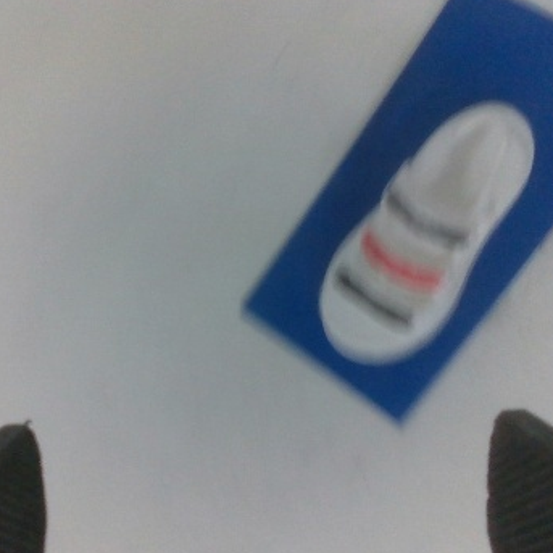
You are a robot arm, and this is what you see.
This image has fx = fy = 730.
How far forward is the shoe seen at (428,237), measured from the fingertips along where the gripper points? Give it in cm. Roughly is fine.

19 centimeters

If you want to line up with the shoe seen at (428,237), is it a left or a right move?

right

